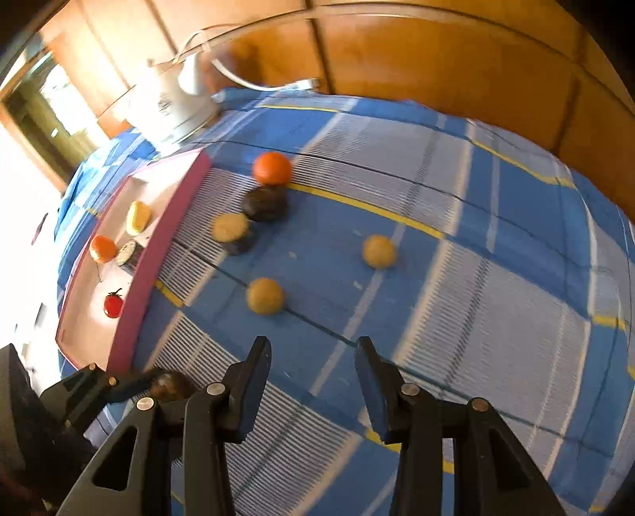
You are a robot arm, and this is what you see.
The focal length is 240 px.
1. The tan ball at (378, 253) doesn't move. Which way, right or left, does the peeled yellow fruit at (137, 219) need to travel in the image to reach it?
right
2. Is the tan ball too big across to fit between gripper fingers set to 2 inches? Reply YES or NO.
NO
